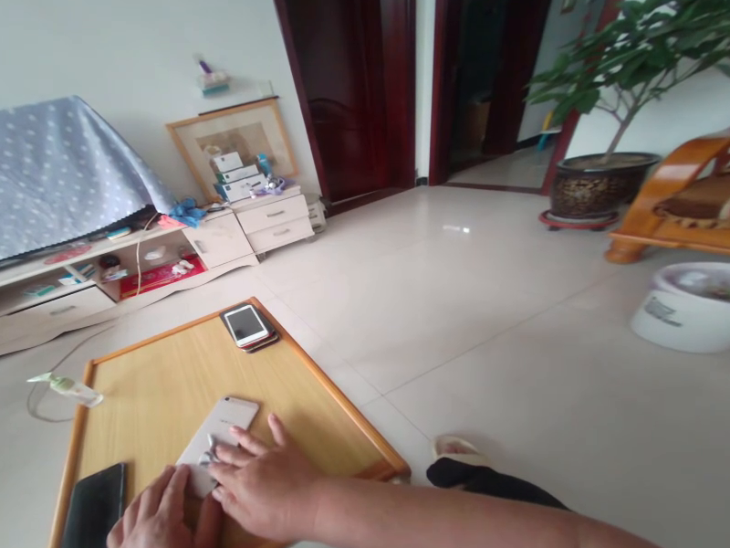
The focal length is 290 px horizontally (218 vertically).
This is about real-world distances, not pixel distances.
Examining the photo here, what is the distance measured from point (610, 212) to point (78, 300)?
2.848 metres

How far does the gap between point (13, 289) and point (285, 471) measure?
87.52 inches

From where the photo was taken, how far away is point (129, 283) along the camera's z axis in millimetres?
1585

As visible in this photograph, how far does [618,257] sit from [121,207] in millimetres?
2361

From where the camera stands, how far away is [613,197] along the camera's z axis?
157.8 centimetres

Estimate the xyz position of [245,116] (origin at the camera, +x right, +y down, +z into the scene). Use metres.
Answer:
(-0.739, -1.296, 1.737)

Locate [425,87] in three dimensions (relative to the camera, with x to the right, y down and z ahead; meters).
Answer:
(0.386, -1.765, 2.368)

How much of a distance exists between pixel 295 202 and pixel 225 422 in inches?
65.06

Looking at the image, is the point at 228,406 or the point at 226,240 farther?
the point at 226,240

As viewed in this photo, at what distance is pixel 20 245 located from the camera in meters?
1.199

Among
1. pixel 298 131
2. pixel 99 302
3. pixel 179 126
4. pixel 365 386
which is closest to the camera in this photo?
pixel 365 386

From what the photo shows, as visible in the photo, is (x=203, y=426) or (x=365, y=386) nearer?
(x=203, y=426)

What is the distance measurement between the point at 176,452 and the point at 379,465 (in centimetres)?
29.4

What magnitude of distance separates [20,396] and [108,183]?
1479mm

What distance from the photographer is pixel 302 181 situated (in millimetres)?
2103

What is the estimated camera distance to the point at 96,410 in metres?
0.425

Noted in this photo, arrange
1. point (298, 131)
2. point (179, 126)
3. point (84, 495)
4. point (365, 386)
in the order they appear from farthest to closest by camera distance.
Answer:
point (298, 131) > point (179, 126) > point (365, 386) > point (84, 495)

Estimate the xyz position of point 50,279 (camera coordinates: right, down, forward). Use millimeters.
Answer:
(-1762, 31, 1258)

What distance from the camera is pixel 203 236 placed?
1515 millimetres

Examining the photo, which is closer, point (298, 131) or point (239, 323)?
point (239, 323)

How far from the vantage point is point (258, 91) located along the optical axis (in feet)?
5.768

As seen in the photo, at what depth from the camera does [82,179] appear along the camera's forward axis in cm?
118.7

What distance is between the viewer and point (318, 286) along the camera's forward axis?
174.3 cm
